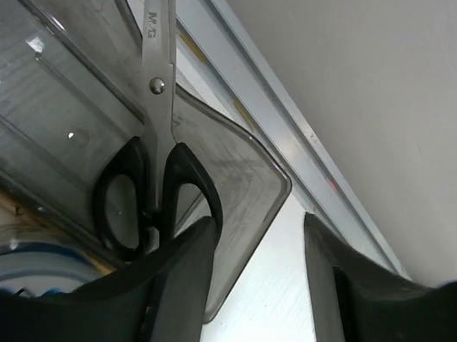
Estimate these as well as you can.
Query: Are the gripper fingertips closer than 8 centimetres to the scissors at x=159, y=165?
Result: yep
